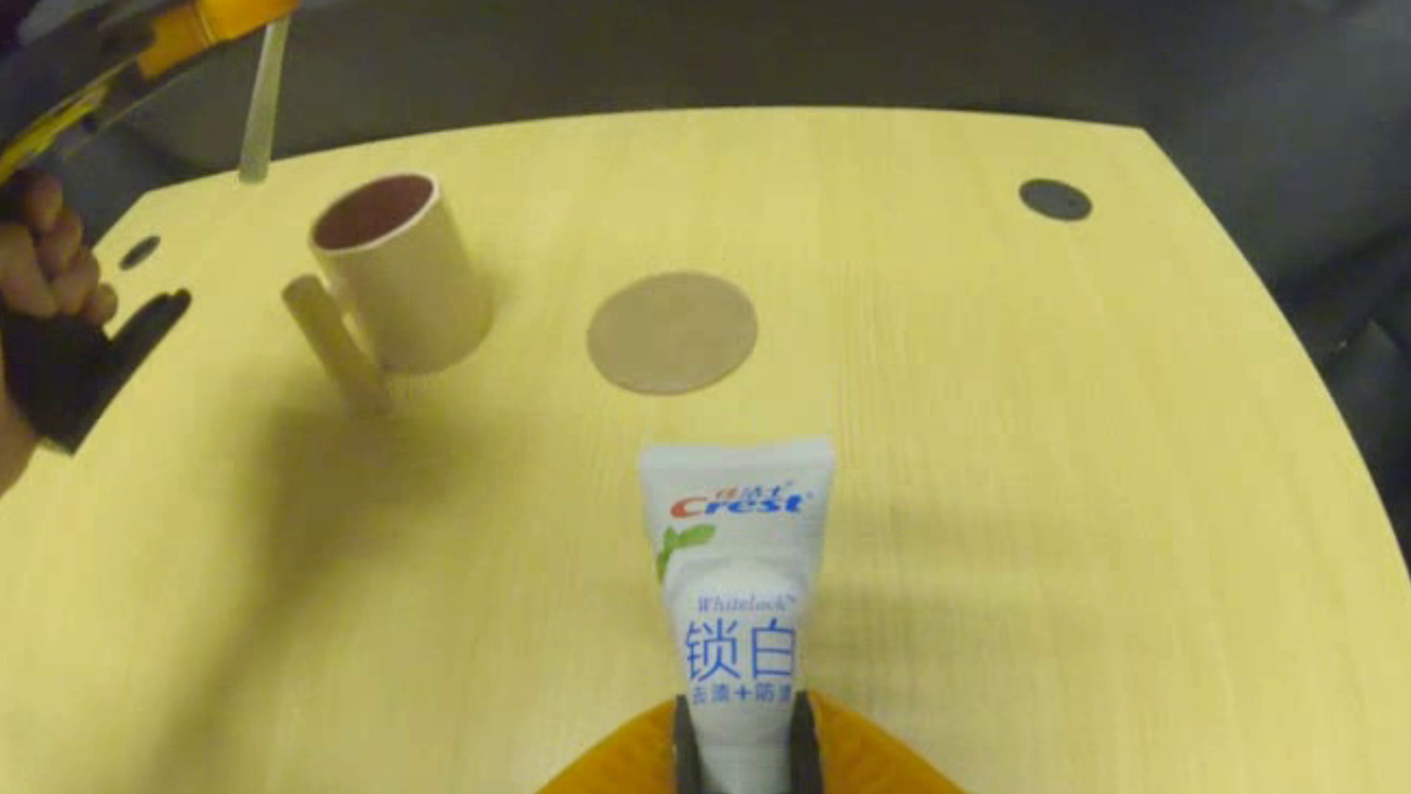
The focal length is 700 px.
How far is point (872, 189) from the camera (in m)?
0.465
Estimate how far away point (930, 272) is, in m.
0.404
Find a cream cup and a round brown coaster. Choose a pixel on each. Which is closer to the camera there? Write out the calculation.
Cream cup: at (399, 270), depth ≈ 31.3 cm
Round brown coaster: at (670, 333), depth ≈ 37.8 cm
Depths: 31.3 < 37.8
Closer to the camera: cream cup
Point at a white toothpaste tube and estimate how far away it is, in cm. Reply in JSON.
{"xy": [738, 578], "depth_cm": 14.7}
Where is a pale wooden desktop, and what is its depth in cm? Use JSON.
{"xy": [1104, 513], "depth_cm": 29.1}
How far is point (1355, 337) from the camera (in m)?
0.644
